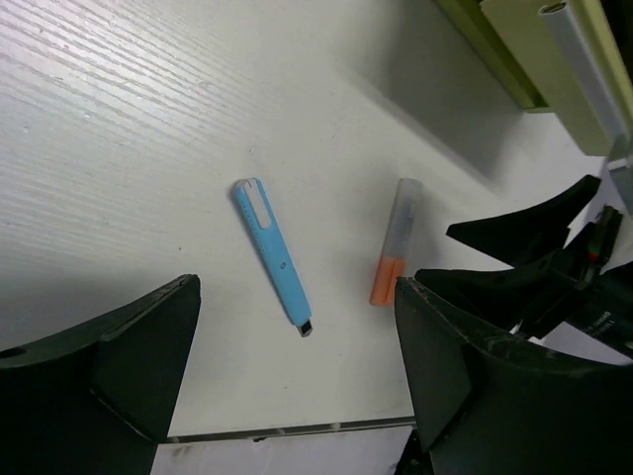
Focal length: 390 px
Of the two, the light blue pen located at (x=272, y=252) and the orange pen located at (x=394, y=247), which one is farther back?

The orange pen.

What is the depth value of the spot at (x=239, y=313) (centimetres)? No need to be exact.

28 centimetres.

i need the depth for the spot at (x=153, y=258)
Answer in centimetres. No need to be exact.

23 centimetres.

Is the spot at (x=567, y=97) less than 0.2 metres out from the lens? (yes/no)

No.

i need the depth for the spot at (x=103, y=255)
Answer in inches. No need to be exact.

8 inches.

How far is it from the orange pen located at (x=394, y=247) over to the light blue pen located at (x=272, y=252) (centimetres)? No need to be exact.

13 centimetres.

